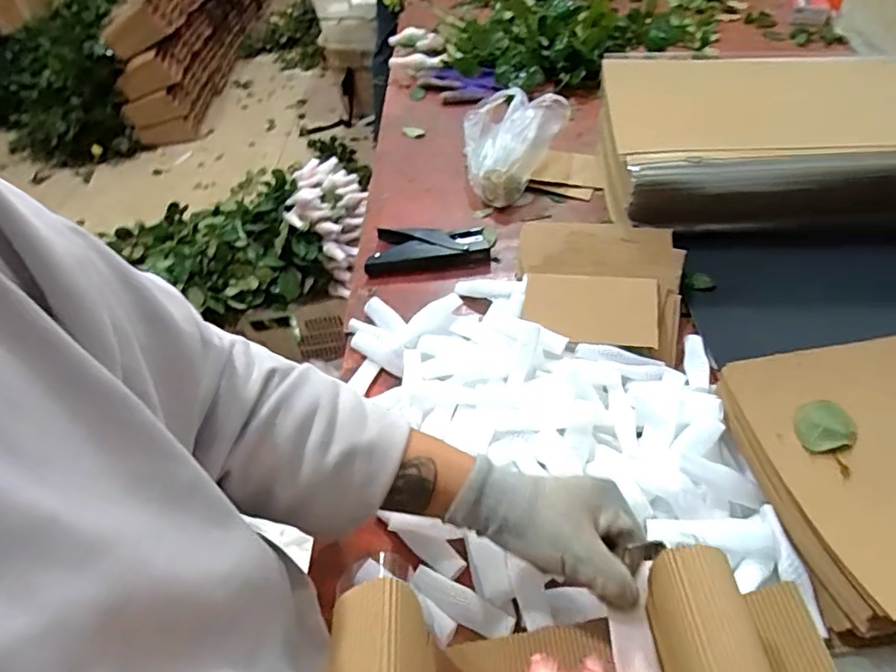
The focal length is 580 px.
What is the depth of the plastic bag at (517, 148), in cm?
85.4
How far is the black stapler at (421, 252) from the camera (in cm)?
73.8
